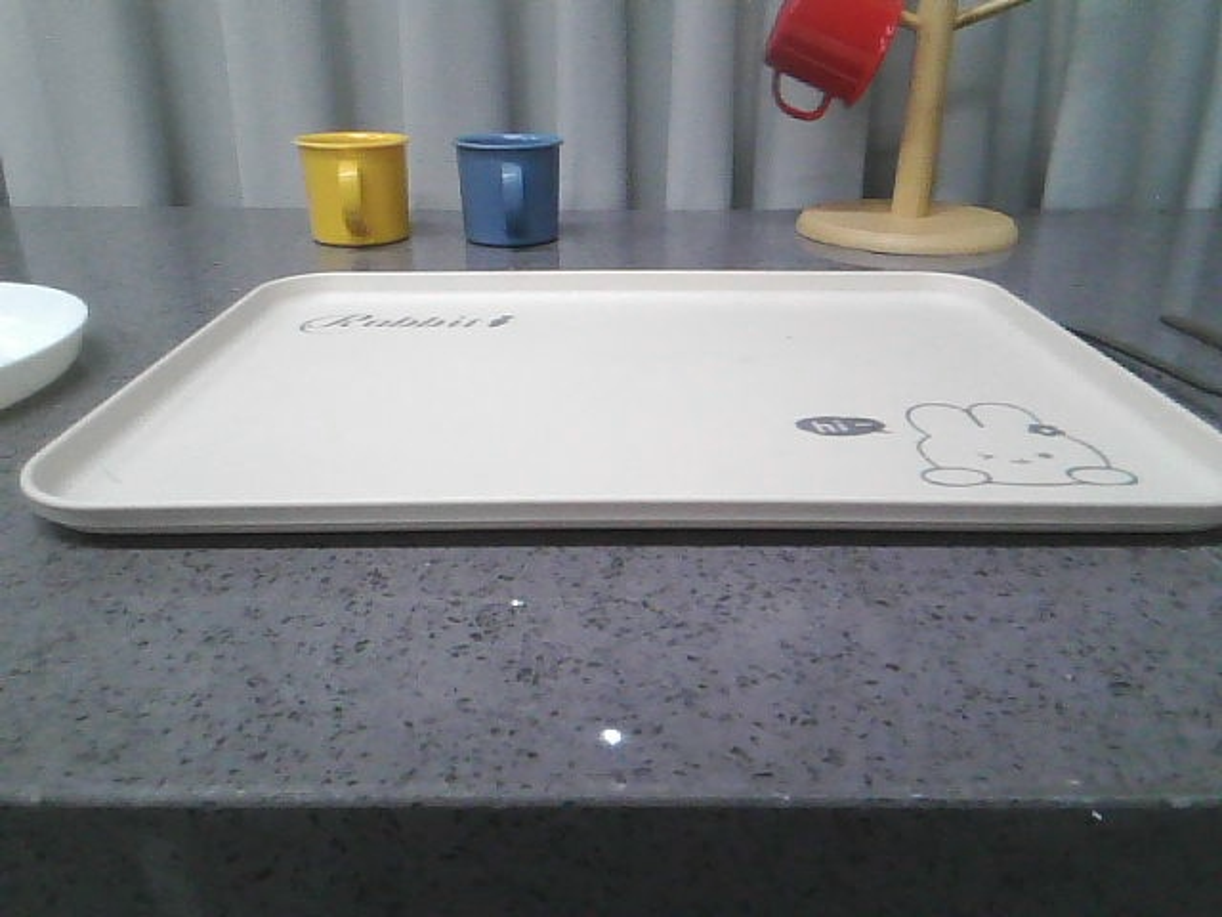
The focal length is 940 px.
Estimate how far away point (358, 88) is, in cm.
80.6
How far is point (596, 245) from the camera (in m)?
0.783
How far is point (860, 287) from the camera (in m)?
0.502
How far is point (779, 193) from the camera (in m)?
0.777
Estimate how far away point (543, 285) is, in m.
0.505
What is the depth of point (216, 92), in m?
0.804
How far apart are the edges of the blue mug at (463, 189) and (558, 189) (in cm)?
6.4
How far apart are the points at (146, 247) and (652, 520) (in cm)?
68.7
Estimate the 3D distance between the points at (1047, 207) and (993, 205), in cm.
5.6
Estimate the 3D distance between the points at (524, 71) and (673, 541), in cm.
64.3
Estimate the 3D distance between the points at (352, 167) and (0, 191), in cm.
43.4
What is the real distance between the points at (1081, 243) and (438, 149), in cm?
53.6
